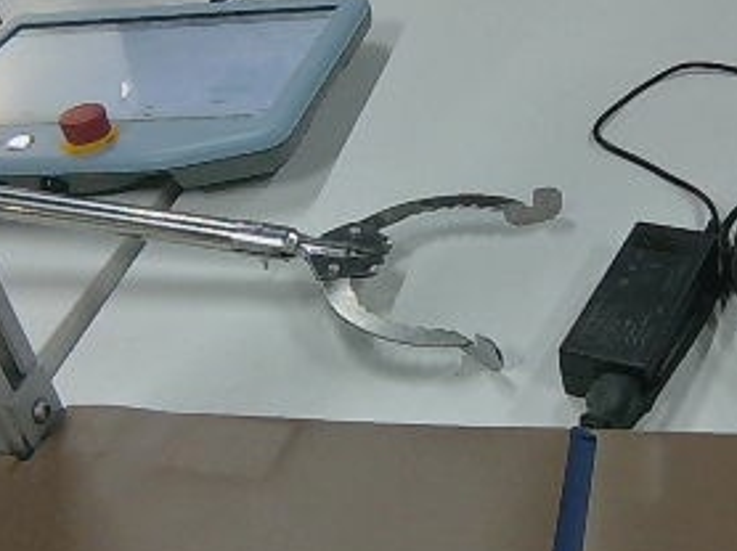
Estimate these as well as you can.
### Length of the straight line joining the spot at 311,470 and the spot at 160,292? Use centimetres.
27.1

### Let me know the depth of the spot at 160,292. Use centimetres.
71.6

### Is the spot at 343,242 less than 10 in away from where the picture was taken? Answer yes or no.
no

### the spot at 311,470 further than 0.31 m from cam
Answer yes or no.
yes

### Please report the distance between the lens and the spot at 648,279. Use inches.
23.3

